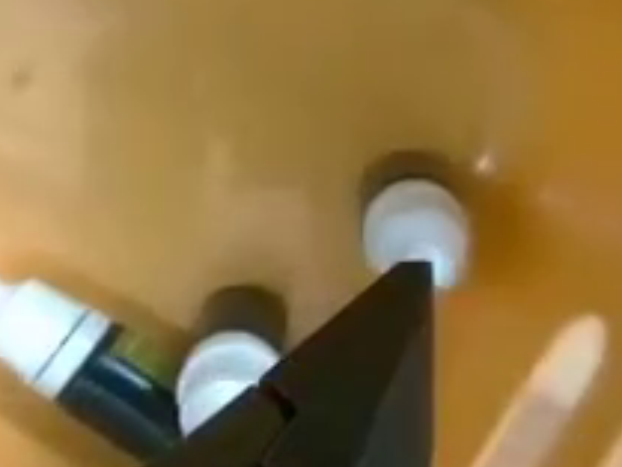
**Question:** Is pixel <602, 49> more in the foreground than pixel <58, 355>?
(a) No (b) Yes
**Answer:** b

**Question:** Is pixel <540, 132> more in the foreground than pixel <361, 453>?
(a) Yes (b) No
**Answer:** b

**Question:** Is pixel <558, 185> more in the foreground than pixel <138, 325>?
(a) No (b) Yes
**Answer:** b

**Question:** How far back from the lens is pixel <293, 298>?
(a) 0.196m (b) 0.128m
**Answer:** a

**Question:** What distance is there between pixel <361, 453> and pixel <602, 49>?
(a) 0.060m (b) 0.189m (c) 0.335m (d) 0.107m
**Answer:** d

